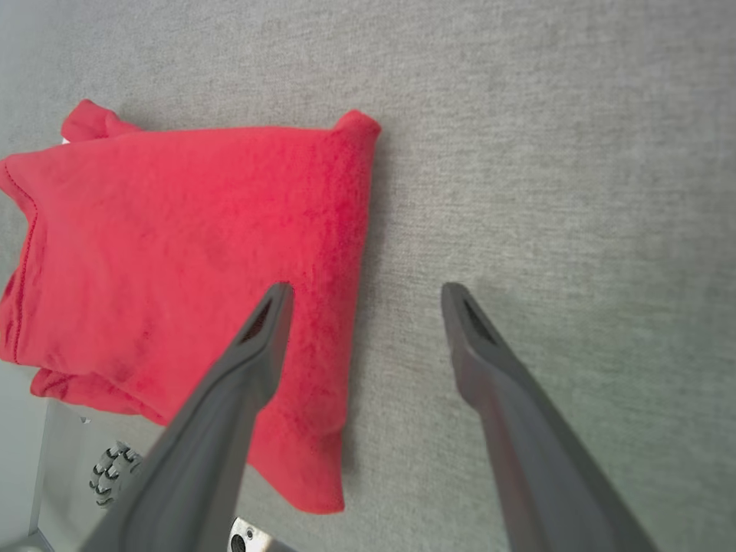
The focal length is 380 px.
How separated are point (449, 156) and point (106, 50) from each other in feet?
0.86

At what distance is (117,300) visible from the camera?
169 mm

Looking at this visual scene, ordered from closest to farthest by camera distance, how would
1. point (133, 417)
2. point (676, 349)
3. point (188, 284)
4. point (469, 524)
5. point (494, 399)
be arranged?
point (494, 399), point (676, 349), point (469, 524), point (188, 284), point (133, 417)

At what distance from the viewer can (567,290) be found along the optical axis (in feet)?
0.36

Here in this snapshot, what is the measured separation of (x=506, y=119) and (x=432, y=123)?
2.5cm

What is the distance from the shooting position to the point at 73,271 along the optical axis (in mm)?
185

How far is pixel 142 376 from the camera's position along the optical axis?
0.17m

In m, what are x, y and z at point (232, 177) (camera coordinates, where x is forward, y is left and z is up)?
(0.141, 0.051, 0.037)

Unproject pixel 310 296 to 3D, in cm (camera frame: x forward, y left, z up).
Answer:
(13.1, 2.0, -0.7)

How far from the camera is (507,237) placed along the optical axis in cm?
11.8

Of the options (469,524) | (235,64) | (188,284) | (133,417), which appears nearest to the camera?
(469,524)

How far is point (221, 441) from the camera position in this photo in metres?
0.07

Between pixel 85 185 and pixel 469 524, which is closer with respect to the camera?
pixel 469 524

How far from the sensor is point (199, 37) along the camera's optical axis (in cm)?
19.6

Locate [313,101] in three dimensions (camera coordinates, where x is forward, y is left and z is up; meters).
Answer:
(0.155, 0.022, 0.072)

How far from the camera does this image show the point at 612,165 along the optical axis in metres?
0.11

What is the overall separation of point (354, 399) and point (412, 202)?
77 millimetres

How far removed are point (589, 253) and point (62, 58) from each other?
1.265 ft

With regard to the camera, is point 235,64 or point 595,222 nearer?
point 595,222

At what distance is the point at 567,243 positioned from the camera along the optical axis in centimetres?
11.1

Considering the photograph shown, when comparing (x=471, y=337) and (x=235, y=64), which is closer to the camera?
(x=471, y=337)

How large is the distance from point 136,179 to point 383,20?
0.406 feet

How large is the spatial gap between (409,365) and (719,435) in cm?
8.6
